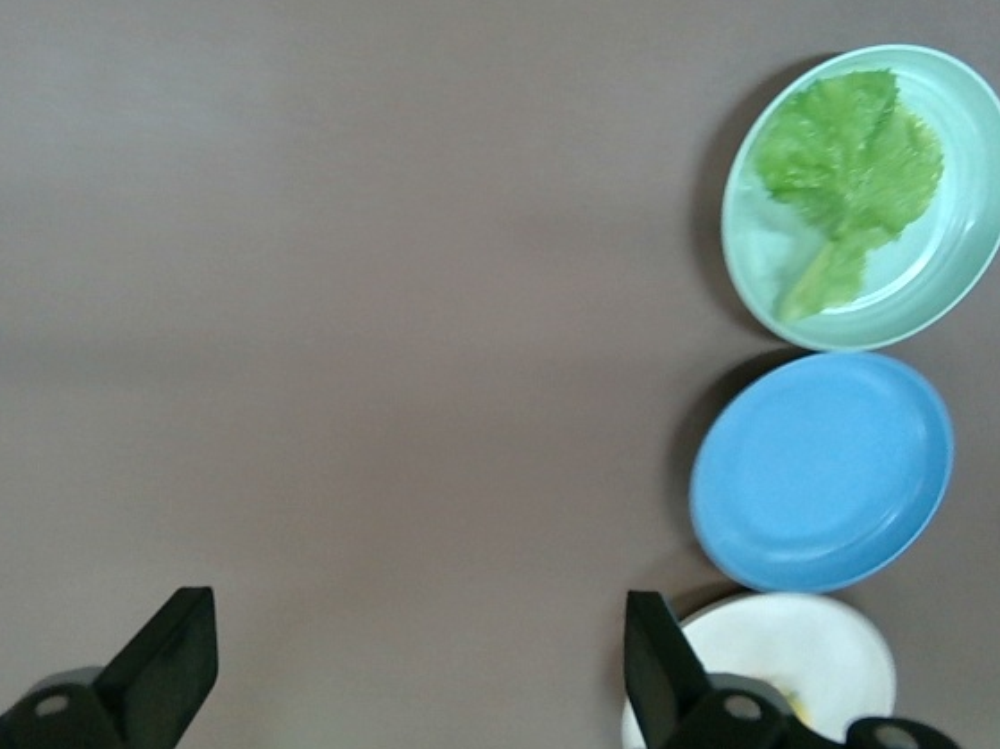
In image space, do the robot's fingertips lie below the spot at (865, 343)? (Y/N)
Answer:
Y.
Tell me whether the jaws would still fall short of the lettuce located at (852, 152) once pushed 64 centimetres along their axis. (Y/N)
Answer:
N
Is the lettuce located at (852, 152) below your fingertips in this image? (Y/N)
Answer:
N.
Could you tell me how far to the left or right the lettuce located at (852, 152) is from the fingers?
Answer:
Roughly 10.5 inches to the right.
